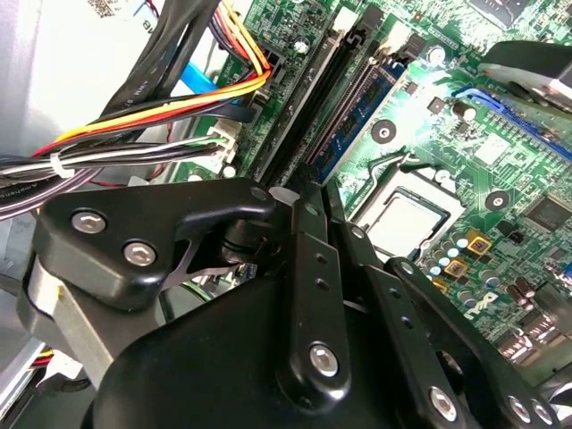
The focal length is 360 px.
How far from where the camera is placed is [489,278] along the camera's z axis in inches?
8.26

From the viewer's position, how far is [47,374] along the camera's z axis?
17.1 centimetres

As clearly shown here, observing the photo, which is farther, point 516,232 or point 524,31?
point 516,232

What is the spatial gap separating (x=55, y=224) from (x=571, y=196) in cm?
22.9

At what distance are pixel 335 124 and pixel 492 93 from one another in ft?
0.213

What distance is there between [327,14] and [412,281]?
112 millimetres

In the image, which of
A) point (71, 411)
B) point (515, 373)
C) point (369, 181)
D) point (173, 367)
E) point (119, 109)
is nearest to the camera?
point (173, 367)

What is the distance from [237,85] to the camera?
0.126 m

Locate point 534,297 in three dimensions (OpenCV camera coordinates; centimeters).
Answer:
(15.5, 5.3, 21.8)

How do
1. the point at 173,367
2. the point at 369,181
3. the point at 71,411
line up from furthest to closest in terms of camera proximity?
the point at 71,411 > the point at 369,181 > the point at 173,367

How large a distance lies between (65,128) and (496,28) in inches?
8.46

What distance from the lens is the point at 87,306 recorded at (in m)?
0.070

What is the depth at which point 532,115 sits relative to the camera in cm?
12.9

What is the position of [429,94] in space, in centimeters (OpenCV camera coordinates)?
(6.6, -5.4, 16.2)

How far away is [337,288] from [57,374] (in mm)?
173

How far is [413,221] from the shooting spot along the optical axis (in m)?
0.189

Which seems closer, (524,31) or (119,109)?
(119,109)

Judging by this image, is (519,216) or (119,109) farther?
(519,216)

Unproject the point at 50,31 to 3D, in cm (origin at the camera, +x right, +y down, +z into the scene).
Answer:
(-11.3, -8.7, 16.9)

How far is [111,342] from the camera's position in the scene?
66 millimetres

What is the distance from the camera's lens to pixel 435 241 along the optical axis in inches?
7.67

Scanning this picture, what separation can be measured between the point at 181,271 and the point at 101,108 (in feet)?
0.419

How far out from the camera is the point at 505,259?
0.206m
